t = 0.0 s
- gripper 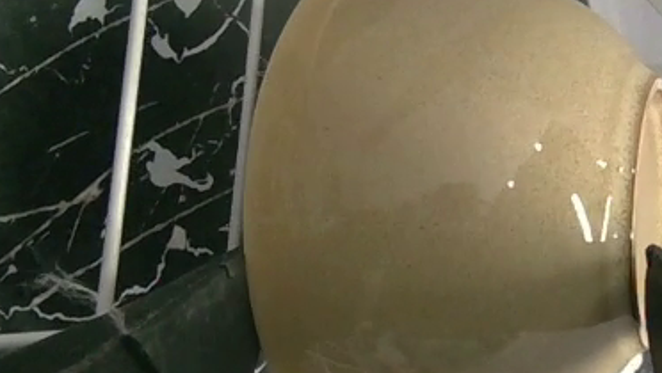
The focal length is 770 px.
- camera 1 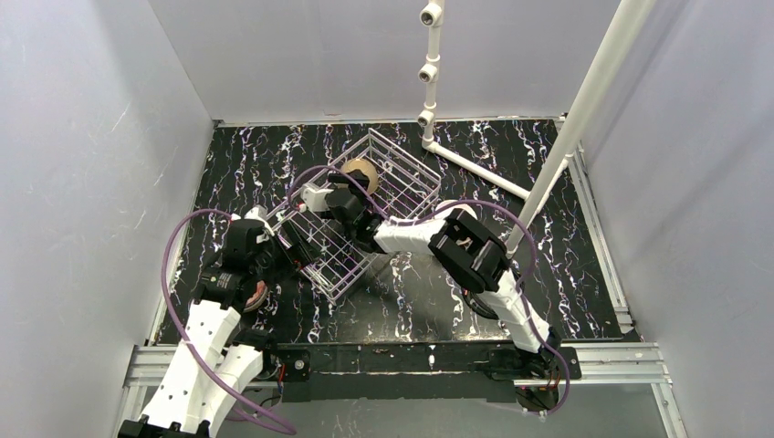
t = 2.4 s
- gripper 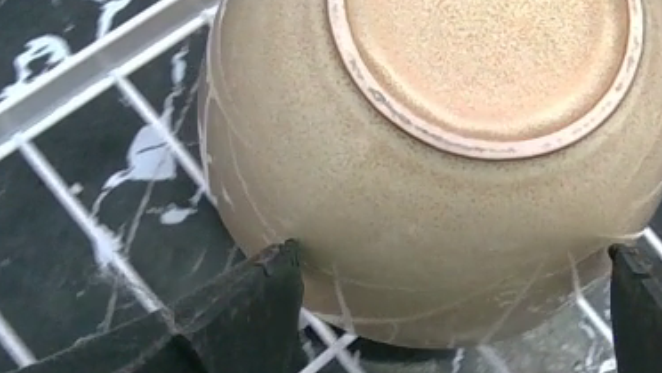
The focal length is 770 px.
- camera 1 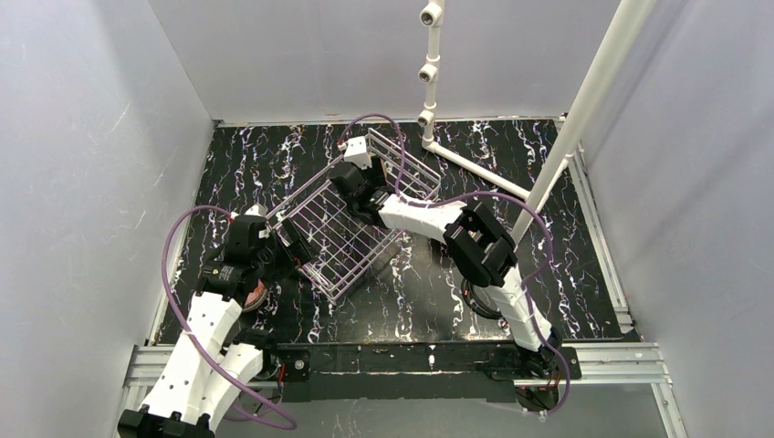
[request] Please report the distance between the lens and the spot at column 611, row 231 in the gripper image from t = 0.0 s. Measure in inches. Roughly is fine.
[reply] 5 in.
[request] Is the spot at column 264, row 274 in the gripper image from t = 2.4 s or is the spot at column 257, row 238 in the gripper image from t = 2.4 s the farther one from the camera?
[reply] The spot at column 257, row 238 in the gripper image from t = 2.4 s.
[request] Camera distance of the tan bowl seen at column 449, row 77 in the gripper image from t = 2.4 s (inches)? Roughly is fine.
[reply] 5 in.
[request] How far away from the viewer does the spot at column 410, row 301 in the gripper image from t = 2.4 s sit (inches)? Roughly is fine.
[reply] 6 in.
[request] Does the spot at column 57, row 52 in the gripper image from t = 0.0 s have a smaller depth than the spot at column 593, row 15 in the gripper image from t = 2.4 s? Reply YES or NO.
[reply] NO.
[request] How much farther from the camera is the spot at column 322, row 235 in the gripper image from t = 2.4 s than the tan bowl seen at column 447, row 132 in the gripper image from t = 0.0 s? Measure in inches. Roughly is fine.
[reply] 1 in.
